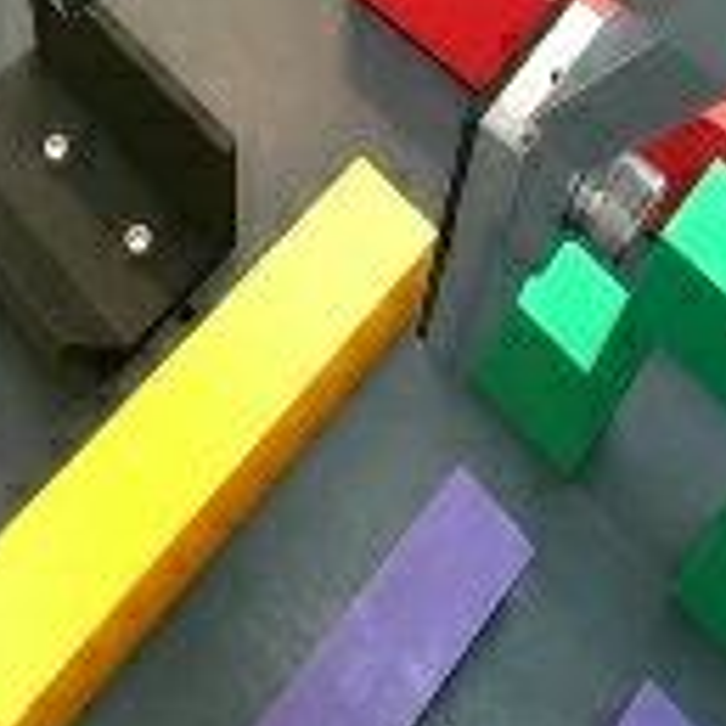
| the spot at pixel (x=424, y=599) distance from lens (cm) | 27.3 |
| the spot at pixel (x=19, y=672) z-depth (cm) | 23.8 |
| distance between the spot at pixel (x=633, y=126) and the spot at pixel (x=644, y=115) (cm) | 0.2 |
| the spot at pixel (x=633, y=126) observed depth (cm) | 11.2 |
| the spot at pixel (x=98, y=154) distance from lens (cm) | 35.0 |
